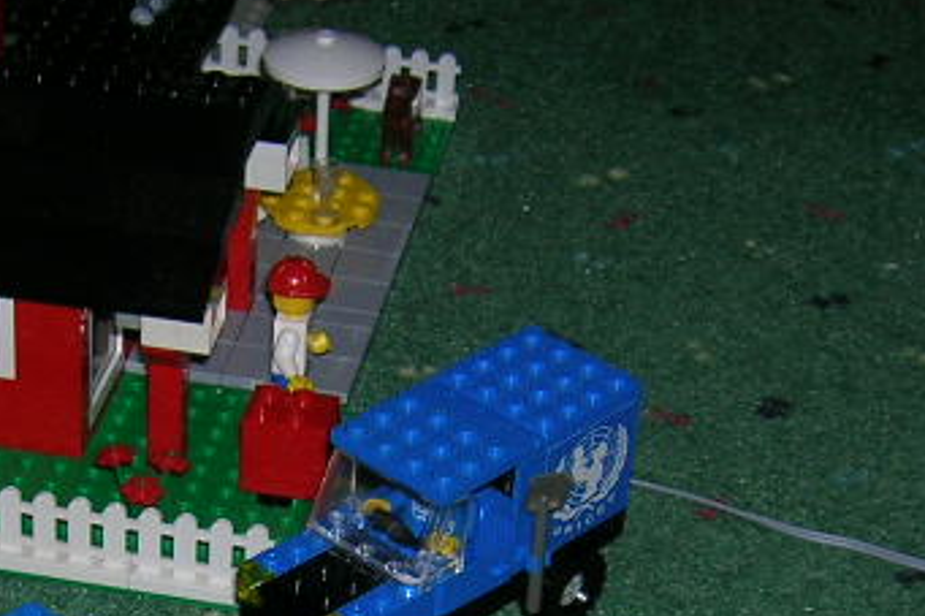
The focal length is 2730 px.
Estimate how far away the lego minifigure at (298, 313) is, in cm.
64.6
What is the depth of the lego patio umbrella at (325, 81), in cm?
72.0
